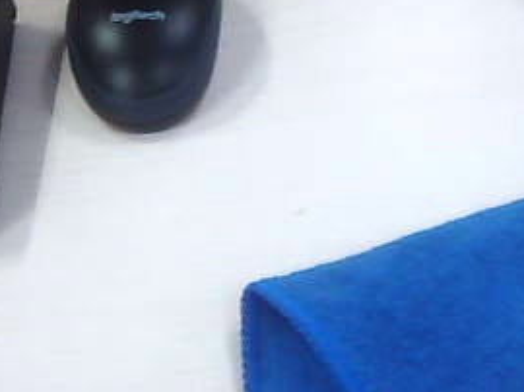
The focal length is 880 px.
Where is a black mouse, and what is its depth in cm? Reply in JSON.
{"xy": [144, 20], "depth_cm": 33.1}
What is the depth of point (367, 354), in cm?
23.3
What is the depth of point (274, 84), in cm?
35.4
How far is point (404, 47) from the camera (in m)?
0.37
